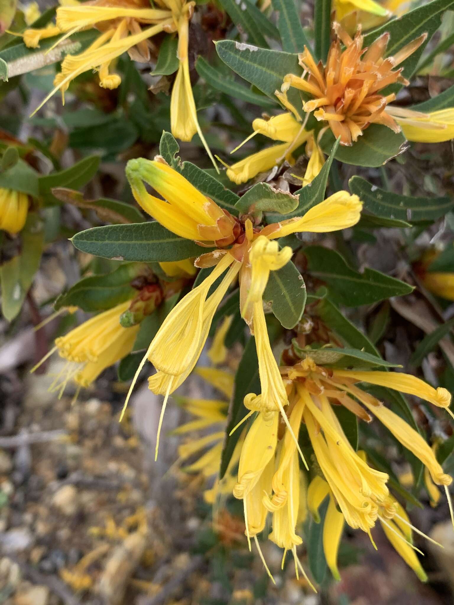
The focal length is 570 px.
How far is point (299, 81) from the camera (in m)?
0.155
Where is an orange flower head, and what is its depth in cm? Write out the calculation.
Position in the image: (352, 83)
Endpoints: (306, 111), (426, 36)
Size in the image = √((426 − 306)² + (111 − 36)²) = 142 px
True size ≈ 3.9 cm
Depth = focal length × true size ÷ size in the image = 570 × 3.9 ÷ 142 = 15.7 cm
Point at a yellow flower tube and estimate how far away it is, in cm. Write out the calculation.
Position in the image: (332, 536)
Endpoints: (332, 498), (334, 578)
Size in the image = √((334 − 332)² + (578 − 498)²) = 80 px
True size ≈ 2.7 cm
Depth = focal length × true size ÷ size in the image = 570 × 2.7 ÷ 80 = 19.2 cm
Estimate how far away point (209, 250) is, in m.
0.152
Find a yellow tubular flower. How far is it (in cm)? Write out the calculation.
Position in the image: (102, 57)
Endpoints: (32, 112), (170, 19)
Size in the image = √((170 − 32)² + (112 − 19)²) = 166 px
True size ≈ 5.0 cm
Depth = focal length × true size ÷ size in the image = 570 × 5.0 ÷ 166 = 17.2 cm
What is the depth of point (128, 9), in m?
0.172
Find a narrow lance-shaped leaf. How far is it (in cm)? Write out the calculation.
Position in the image: (136, 242)
Endpoints: (72, 239), (209, 248)
Size in the image = √((209 − 72)² + (248 − 239)²) = 137 px
True size ≈ 3.4 cm
Depth = focal length × true size ÷ size in the image = 570 × 3.4 ÷ 137 = 14.1 cm
